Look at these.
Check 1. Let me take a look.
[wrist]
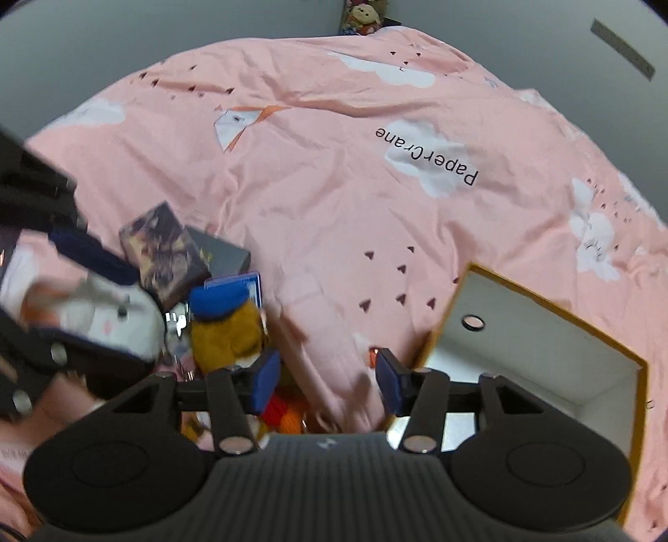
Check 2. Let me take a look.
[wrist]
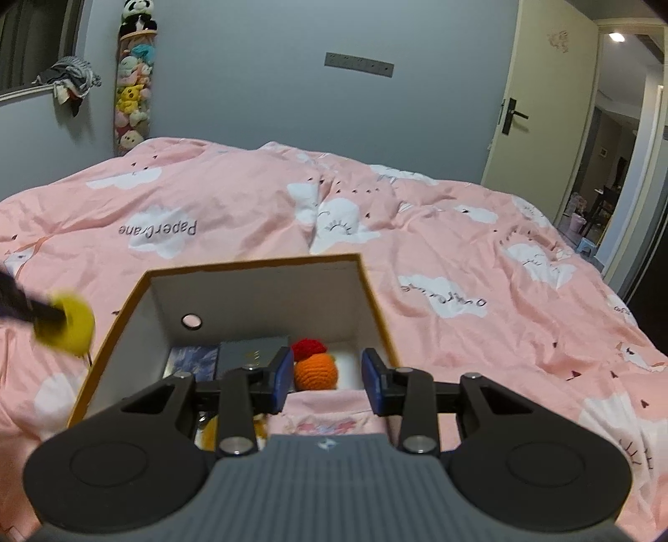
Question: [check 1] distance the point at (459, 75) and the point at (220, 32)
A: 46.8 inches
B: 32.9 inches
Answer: A: 46.8 inches

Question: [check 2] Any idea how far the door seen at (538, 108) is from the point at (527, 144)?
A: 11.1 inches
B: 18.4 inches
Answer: A: 11.1 inches

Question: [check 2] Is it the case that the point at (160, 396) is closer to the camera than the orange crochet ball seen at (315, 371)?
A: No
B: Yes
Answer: B: Yes

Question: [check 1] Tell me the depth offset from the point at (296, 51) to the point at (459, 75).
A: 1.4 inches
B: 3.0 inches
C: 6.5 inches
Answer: C: 6.5 inches

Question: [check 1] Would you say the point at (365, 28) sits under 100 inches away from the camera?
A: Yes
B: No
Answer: A: Yes

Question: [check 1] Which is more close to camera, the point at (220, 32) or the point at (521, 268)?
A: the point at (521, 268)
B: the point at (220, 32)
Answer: A: the point at (521, 268)

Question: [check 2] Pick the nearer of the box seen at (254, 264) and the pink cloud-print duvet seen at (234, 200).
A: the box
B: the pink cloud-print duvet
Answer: A: the box

